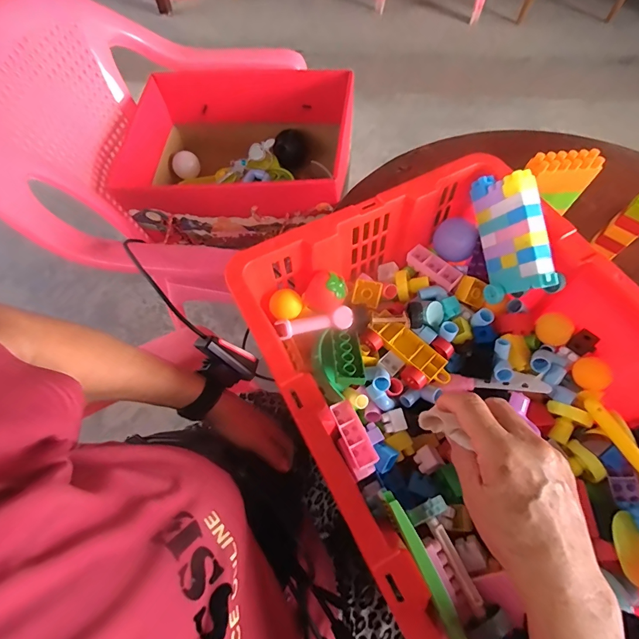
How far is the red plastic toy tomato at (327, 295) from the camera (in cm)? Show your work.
Edges: (303, 293), (347, 293)
Real size: about 4.9 cm
Size in the image = 347 - 303 = 44 px
Focal length: about 380 px
Depth = focal length * real size / size in the image = 380 * 4.9 / 44 = 42.3 cm
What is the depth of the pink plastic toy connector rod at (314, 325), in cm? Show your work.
Edges: (277, 333), (353, 315)
Real size: about 8.8 cm
Size in the image = sqrt((353 - 277)^2 + (333 - 315)^2) = 78 px
Depth = focal length * real size / size in the image = 380 * 8.8 / 78 = 42.9 cm
